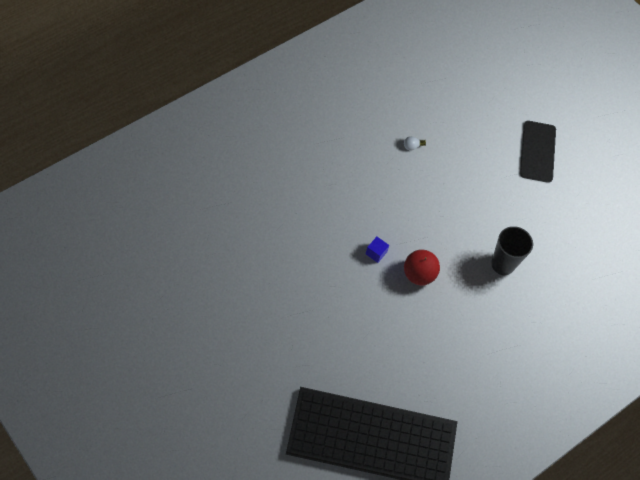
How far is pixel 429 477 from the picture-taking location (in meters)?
1.913

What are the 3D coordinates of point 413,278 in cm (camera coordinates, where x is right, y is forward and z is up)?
(18.3, 206.9, -7.5)

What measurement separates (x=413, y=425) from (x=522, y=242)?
433 millimetres

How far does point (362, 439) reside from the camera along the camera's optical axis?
1933 millimetres

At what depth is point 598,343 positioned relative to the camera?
6.847ft

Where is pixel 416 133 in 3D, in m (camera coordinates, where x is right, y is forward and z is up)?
(0.208, 2.276, 0.230)

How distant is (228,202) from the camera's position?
2154 mm

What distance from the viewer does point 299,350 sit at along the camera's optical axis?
2020 mm

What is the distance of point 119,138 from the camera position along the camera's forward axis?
86.60 inches

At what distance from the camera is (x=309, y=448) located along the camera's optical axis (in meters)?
1.916

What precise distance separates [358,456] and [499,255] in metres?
0.486

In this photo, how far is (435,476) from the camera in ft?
6.291

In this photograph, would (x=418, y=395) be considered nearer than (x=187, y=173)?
Yes

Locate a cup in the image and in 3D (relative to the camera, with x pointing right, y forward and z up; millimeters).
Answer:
(513,247), at (390, 2127, -15)

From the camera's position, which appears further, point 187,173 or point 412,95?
point 412,95

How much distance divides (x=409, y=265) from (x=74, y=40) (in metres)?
1.501

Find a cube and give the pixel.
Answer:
(377, 249)

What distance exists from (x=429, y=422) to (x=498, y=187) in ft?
1.817
